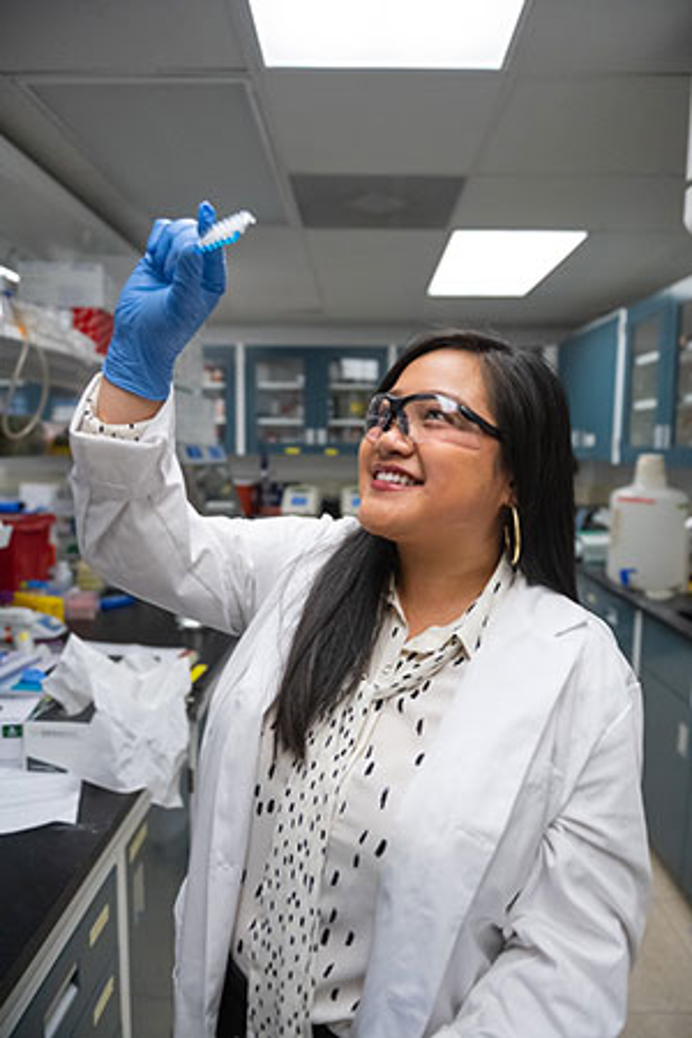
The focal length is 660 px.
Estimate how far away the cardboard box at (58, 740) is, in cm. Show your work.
Edges: (52, 700), (53, 770)
Actual span ≈ 14.1 cm
Span in the image = √((53 - 52)² + (770 - 700)²) = 70 px
Distance from the camera = focal length · actual span / span in the image = 660 · 14.1 / 70 = 132.9 cm
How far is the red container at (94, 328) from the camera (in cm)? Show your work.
Edges: (100, 307), (100, 355)
Actual span ≈ 17.1 cm
Span in the image = 355 - 307 = 48 px
Distance from the camera = focal length · actual span / span in the image = 660 · 17.1 / 48 = 235.1 cm
